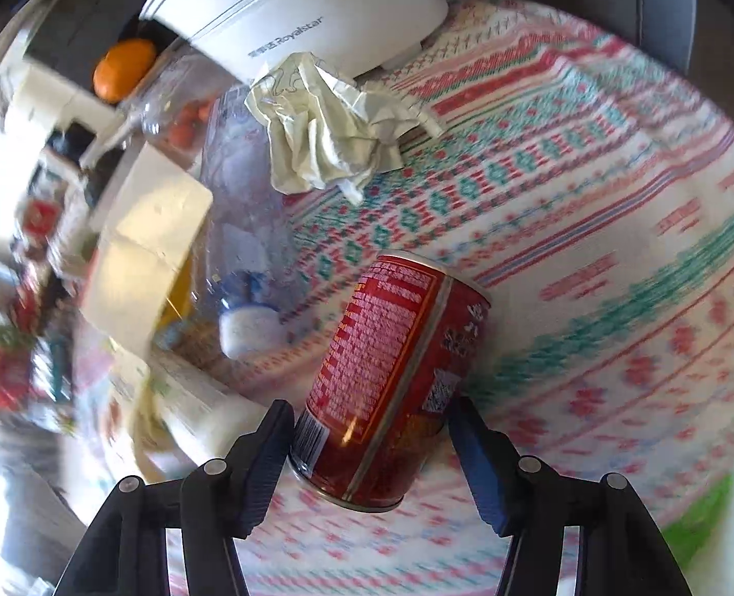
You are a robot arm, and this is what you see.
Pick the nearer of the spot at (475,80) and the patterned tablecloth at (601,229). The patterned tablecloth at (601,229)
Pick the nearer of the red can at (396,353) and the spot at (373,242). The red can at (396,353)
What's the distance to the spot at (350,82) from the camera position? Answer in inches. Approximately 5.2 in
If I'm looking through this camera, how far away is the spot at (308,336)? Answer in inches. Approximately 6.7 in
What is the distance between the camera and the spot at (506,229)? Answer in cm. Approximately 13.6 cm
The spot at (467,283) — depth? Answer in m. Approximately 0.100 m
